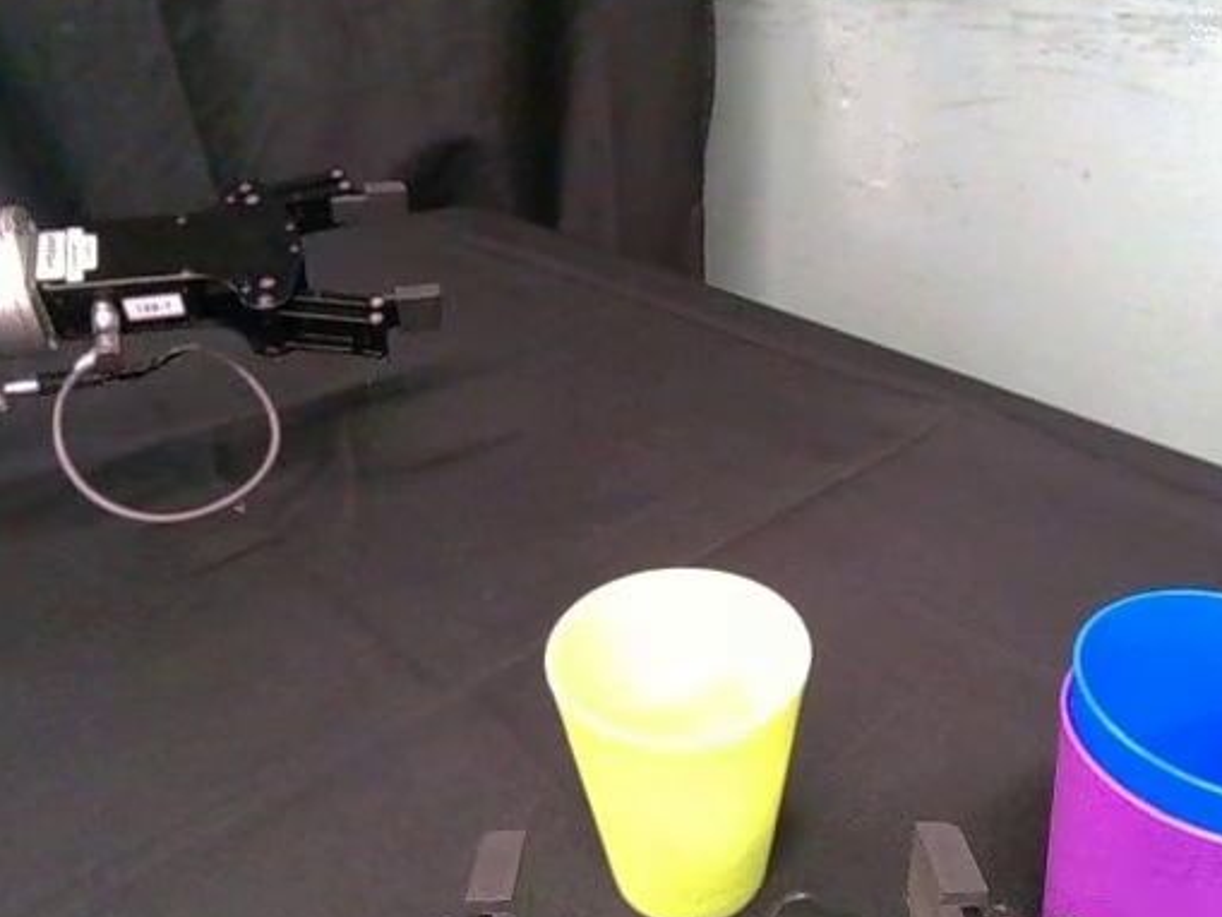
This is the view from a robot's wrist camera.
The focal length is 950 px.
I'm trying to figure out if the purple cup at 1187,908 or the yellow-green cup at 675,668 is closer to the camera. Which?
The purple cup.
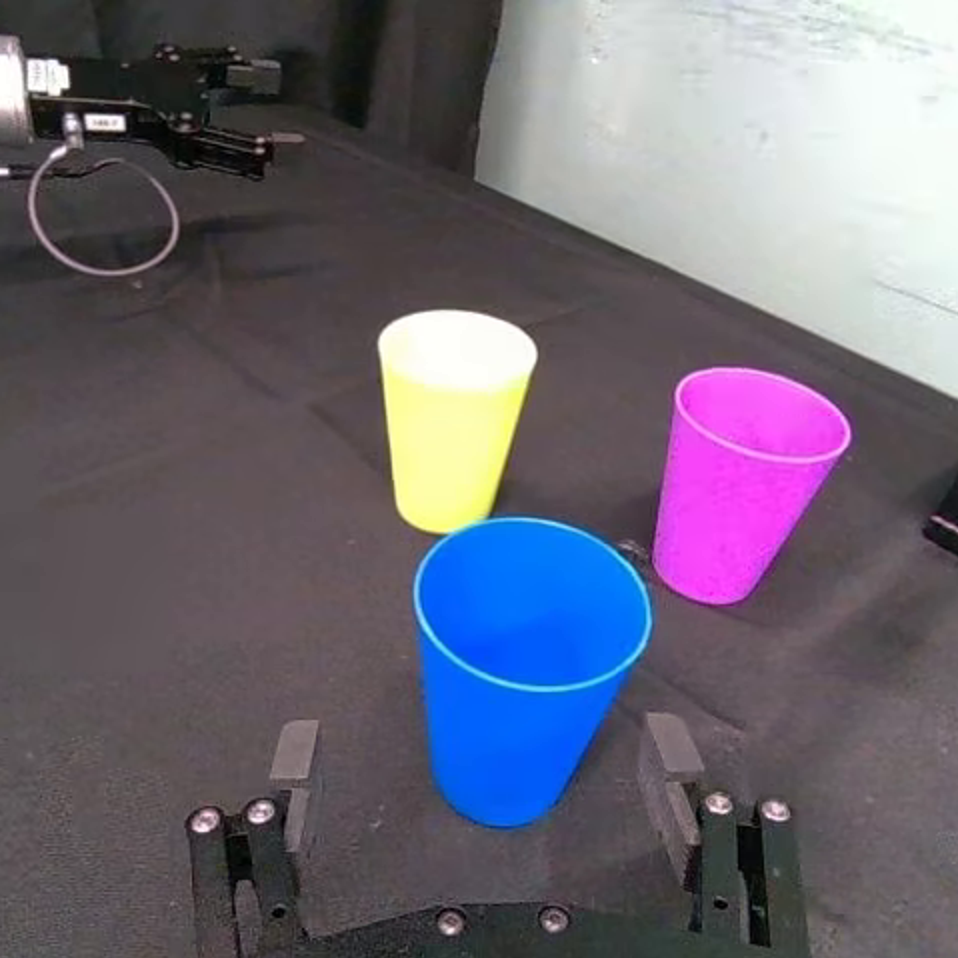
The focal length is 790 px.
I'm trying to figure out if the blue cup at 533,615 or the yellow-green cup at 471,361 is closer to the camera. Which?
The blue cup.
